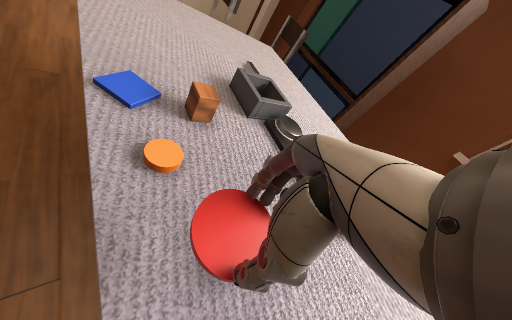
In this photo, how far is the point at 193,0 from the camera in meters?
2.434

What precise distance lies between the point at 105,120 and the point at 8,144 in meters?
0.990

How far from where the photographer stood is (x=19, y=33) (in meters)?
1.150

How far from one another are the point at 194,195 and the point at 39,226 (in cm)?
87.0

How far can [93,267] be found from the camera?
2.342ft

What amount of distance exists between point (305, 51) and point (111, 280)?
7.362 ft

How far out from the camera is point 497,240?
0.031 meters

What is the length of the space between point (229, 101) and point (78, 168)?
0.894 meters

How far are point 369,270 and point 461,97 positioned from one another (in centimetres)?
272.6

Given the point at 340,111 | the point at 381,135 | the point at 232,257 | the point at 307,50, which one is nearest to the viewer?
the point at 232,257

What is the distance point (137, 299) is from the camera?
0.197 metres

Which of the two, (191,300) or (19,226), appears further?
(19,226)

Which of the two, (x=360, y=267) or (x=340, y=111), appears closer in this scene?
(x=360, y=267)

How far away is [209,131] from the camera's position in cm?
41.4

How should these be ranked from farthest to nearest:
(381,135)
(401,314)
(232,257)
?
1. (381,135)
2. (401,314)
3. (232,257)

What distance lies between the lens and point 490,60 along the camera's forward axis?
5.995 ft

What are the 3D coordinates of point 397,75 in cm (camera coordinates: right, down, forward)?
(116.0, -69.3, 147.2)

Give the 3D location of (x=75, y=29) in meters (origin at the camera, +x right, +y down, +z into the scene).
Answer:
(-1.429, -1.033, 1.421)

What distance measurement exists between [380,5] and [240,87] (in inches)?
65.45

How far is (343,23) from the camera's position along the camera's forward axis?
165.1cm

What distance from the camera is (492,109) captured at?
1.840 metres

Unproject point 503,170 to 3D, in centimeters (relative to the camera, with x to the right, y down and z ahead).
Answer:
(5.0, 0.2, 3.6)

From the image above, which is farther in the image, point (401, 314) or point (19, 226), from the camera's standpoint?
point (19, 226)
